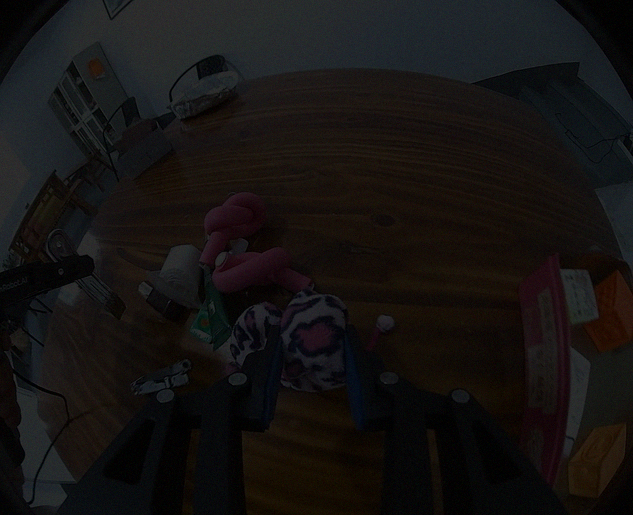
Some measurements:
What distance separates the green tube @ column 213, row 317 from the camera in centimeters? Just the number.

16.6

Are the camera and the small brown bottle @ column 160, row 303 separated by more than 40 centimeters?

no

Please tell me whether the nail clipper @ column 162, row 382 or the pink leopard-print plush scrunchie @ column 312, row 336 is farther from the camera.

nail clipper

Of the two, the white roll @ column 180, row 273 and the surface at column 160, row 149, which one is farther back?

surface at column 160, row 149

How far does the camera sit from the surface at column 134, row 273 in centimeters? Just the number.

24.2

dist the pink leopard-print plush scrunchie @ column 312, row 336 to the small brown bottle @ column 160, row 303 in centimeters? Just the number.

16.4

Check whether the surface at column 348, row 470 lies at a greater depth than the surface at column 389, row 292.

no

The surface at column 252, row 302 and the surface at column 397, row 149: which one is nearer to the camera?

surface at column 252, row 302

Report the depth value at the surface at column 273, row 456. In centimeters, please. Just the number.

13.6

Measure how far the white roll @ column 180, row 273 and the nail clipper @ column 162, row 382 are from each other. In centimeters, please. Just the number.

9.7

